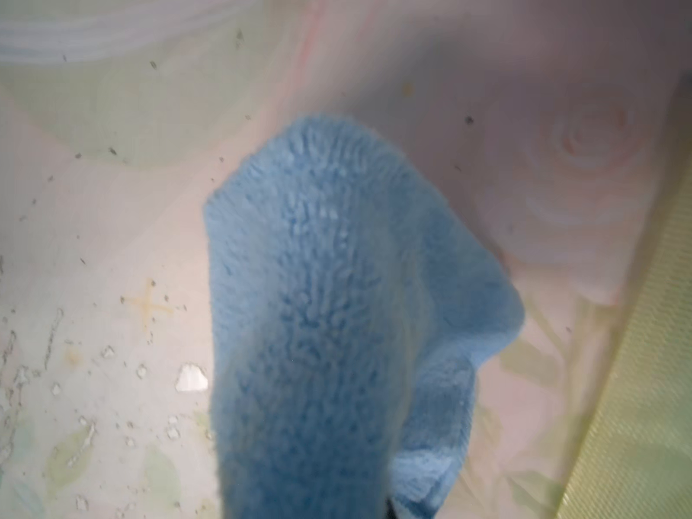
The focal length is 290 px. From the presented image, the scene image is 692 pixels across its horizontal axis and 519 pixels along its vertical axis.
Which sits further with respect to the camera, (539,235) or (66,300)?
(66,300)

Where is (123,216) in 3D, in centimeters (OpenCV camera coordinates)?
(-13.0, -2.3, 16.4)

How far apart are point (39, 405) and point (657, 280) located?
0.371m

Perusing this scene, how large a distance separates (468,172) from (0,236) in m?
0.279

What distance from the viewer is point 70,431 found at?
185 mm

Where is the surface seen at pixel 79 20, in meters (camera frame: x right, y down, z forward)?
(-0.145, -0.121, 0.153)

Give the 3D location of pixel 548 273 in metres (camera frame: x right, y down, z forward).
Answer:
(0.103, 0.007, 0.153)

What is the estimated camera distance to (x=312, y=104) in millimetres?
151

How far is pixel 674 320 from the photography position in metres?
0.152

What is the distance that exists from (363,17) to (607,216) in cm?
14.9

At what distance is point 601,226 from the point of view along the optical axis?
0.489 feet

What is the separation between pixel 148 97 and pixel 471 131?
0.172 m

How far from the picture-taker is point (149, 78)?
6.07 inches

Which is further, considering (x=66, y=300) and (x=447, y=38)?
(x=66, y=300)

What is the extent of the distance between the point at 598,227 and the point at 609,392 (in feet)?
0.268

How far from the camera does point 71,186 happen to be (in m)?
0.164

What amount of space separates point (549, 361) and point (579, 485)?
2.78 inches

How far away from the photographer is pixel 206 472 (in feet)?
0.597

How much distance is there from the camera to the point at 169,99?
155mm

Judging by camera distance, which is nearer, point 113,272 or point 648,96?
point 648,96

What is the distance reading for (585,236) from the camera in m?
0.150
